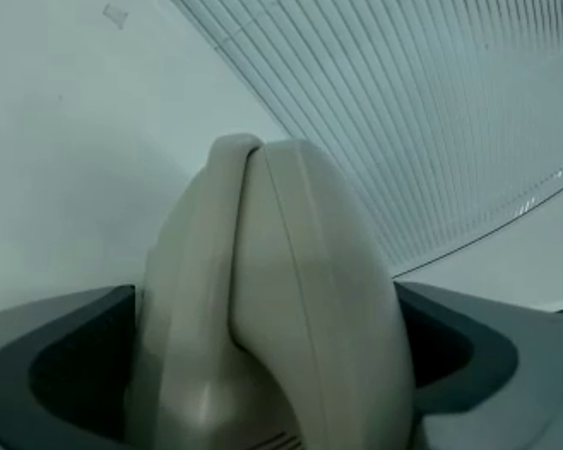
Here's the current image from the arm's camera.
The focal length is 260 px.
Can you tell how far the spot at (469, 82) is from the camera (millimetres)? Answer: About 399mm from the camera.
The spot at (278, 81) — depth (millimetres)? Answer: Estimated at 401mm.
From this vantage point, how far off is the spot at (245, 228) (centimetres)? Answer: 9.7cm or so.
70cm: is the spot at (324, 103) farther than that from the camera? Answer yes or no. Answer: No
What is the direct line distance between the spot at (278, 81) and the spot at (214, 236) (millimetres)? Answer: Roughly 399mm.
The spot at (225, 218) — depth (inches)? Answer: That's 3.8in.
